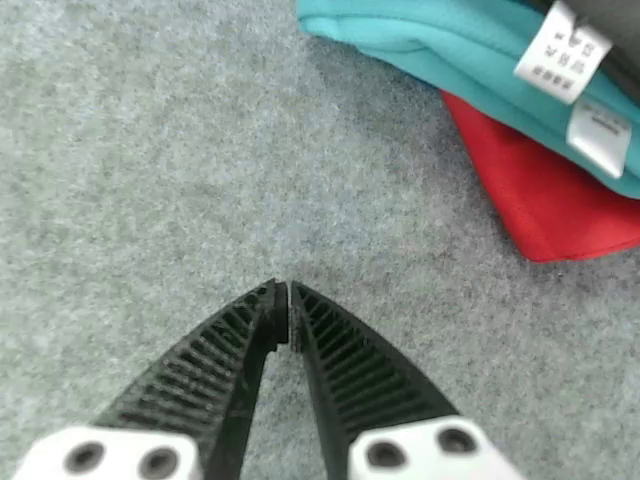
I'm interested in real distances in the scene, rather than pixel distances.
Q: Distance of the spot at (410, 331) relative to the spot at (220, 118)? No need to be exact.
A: 0.09 metres
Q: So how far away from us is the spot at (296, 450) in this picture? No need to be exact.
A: 0.13 metres
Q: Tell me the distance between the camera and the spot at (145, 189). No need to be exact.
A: 0.13 metres
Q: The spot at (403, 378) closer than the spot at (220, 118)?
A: yep
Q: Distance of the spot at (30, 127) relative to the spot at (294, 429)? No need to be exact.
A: 0.11 metres
